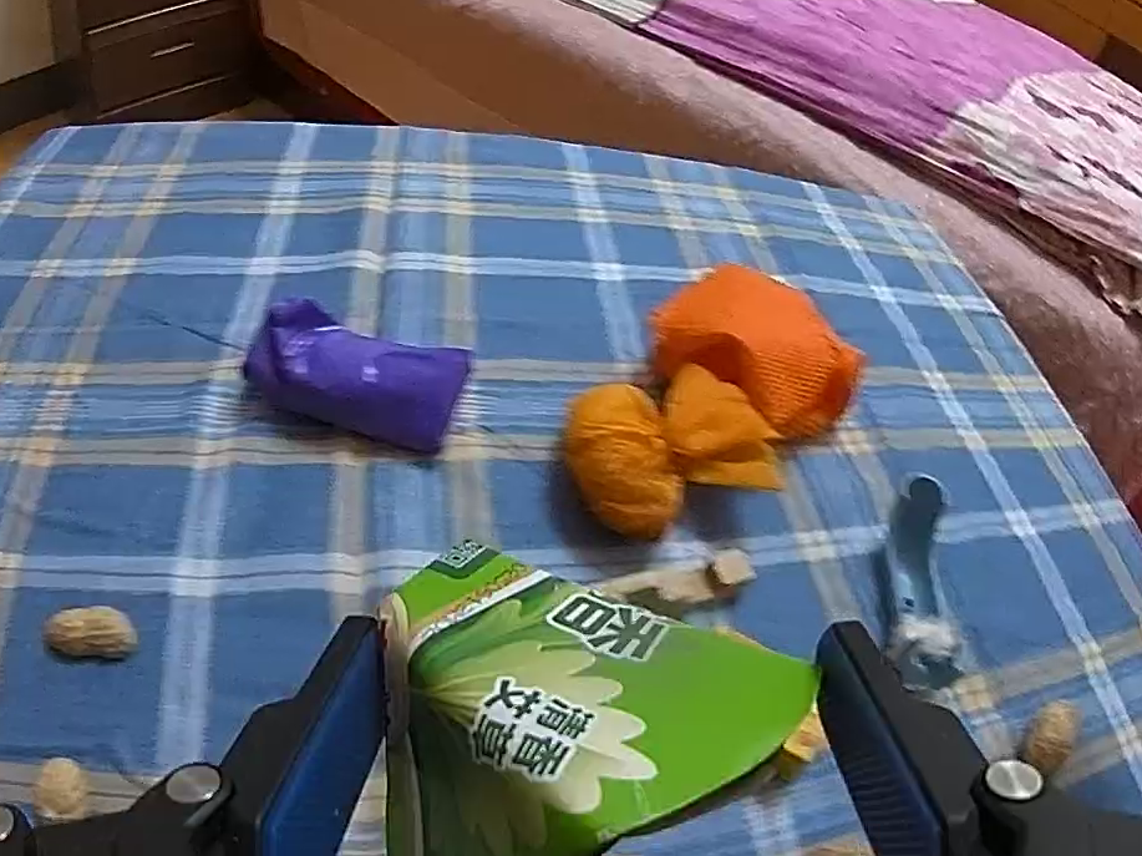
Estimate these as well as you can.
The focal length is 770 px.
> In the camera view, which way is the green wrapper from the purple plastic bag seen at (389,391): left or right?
right
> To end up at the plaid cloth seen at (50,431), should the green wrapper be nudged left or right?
left
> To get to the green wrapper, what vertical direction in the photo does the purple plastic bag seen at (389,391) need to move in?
down
